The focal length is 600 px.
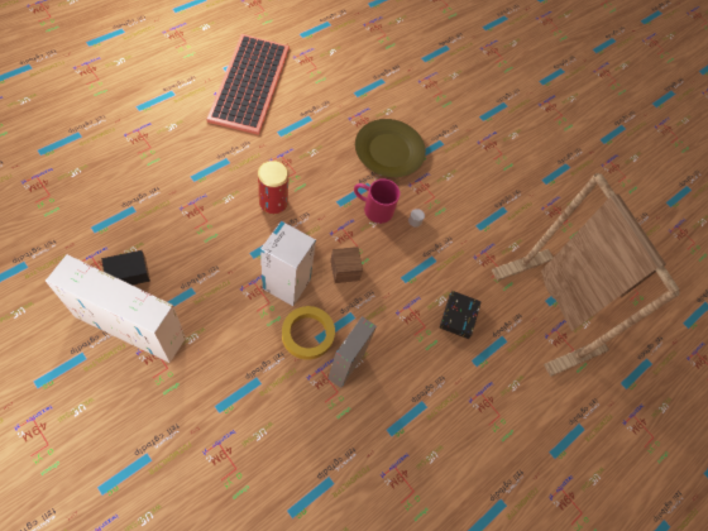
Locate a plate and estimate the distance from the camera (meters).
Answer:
(390,148), 1.501 meters

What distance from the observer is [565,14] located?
5.962 feet

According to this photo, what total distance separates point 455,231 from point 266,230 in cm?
44.7

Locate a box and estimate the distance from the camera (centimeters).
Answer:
(352, 352), 107.5 centimeters

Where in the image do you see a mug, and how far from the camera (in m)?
(382, 195), 1.419 m

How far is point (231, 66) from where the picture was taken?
1540 mm

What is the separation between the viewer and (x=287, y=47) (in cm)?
159.4

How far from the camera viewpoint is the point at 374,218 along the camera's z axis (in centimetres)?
138.8

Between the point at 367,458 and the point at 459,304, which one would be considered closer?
the point at 367,458

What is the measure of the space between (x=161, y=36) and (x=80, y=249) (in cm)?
63.8

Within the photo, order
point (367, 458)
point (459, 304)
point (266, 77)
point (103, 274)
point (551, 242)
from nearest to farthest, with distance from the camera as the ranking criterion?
point (103, 274)
point (367, 458)
point (459, 304)
point (551, 242)
point (266, 77)

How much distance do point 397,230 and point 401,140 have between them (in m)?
0.26

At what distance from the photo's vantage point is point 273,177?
1280 mm

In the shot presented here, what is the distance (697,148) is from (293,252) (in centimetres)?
123.0

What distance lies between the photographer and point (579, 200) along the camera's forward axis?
1130 millimetres

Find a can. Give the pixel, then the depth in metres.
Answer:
[273,187], 1.279 metres

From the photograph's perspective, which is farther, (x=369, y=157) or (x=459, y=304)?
(x=369, y=157)

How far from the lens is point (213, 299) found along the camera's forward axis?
1273mm

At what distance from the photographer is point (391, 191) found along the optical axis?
139.0cm

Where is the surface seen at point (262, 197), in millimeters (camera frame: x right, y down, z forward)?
(-203, -150, 1332)

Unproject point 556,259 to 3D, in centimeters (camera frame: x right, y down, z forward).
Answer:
(43.0, -1.2, 124.6)
